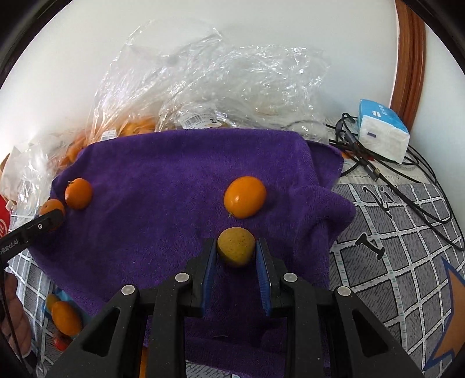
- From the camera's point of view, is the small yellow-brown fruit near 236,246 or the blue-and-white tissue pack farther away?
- The blue-and-white tissue pack.
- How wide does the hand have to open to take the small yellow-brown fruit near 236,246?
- 2.5 cm.
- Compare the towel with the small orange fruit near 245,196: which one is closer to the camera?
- The small orange fruit.
